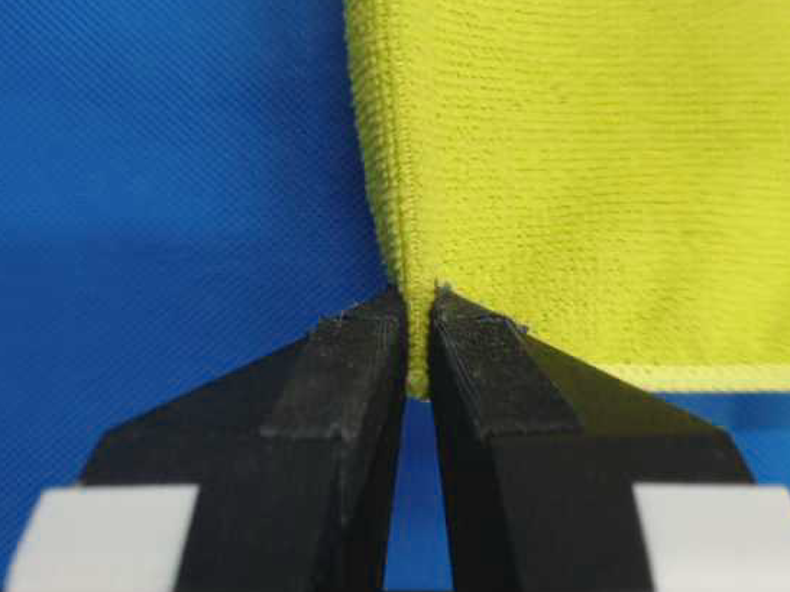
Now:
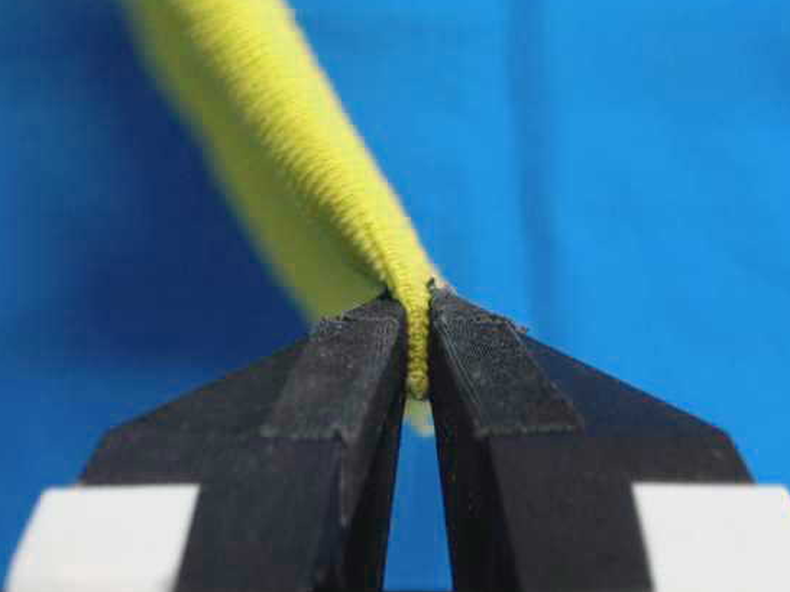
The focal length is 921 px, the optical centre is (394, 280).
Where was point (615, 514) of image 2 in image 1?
on the gripper
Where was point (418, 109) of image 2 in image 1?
out of view
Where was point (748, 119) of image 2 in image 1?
out of view
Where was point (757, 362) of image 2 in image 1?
out of view
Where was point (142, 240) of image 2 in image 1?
out of view
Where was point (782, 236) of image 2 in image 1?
out of view
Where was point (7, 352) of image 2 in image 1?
out of view
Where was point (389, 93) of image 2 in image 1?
out of view
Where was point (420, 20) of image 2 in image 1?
out of view
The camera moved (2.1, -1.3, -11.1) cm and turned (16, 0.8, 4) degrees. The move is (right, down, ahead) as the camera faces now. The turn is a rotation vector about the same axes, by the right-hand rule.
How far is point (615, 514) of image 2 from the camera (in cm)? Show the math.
In image 1: it moves with the camera, so can't triangulate
Depth ≈ 7.2 cm
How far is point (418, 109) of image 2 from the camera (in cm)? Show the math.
In image 1: out of view, so can't triangulate
Depth ≈ 32.3 cm
